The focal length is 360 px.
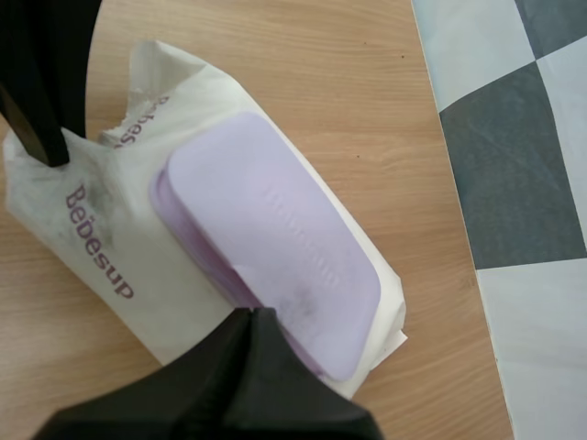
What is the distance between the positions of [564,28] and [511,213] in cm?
13.8

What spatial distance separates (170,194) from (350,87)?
21.9cm

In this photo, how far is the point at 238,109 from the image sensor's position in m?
0.162

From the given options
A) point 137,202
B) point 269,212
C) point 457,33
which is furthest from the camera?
point 457,33

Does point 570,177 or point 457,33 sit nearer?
point 570,177

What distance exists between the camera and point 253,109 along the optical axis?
6.65 inches

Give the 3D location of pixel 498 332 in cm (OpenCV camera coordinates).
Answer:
(17.5, 9.4, 30.4)

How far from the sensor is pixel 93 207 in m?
0.134

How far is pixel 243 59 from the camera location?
259mm

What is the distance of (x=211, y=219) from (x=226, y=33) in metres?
0.187

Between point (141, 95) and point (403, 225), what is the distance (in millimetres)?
212

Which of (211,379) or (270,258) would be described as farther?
(270,258)

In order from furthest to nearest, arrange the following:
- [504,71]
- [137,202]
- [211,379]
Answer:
[504,71] > [137,202] > [211,379]

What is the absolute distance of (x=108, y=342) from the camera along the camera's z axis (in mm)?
188

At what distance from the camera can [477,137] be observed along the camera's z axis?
0.314 meters

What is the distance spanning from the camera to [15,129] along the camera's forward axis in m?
0.132

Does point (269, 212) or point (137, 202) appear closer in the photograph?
point (137, 202)

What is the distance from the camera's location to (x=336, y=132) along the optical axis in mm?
281

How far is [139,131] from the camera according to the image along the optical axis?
154 mm

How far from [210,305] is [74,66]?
98mm

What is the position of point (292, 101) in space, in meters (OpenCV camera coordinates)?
(-0.003, -0.093, 0.270)

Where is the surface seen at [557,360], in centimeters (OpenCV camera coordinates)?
(19.8, 10.4, 26.6)

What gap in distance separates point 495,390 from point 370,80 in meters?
0.288
